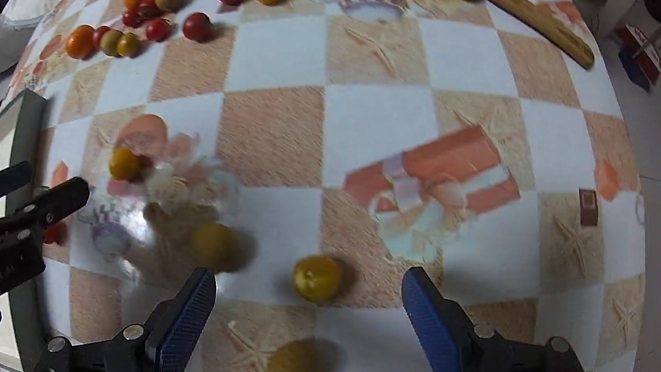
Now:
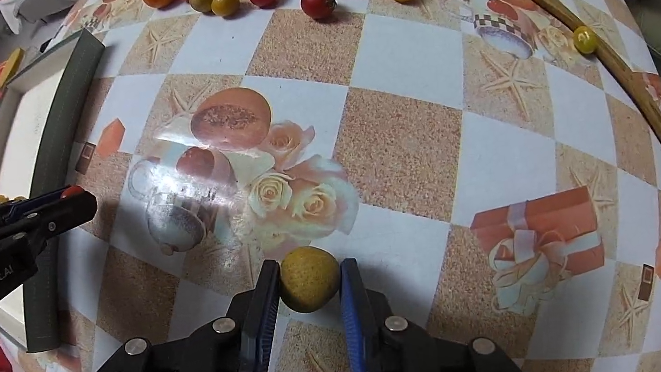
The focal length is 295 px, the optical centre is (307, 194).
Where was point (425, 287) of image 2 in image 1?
[306, 250]
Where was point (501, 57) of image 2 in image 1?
[367, 26]
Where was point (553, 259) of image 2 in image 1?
[447, 201]
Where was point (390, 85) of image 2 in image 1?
[258, 81]
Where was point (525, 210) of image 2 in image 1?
[403, 160]
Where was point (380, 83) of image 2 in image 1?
[249, 82]
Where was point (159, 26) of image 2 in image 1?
[83, 75]
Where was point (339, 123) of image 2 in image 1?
[217, 125]
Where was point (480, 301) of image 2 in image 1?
[369, 255]
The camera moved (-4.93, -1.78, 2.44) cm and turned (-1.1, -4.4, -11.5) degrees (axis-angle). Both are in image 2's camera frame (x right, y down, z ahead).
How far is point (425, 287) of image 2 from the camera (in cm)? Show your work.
Same point in image 1: (306, 250)
Lens distortion: too large to triangulate
Depth ≈ 12.8 cm
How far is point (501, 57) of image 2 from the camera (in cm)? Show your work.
Same point in image 1: (367, 26)
Lens distortion: too large to triangulate
Depth ≈ 14.5 cm
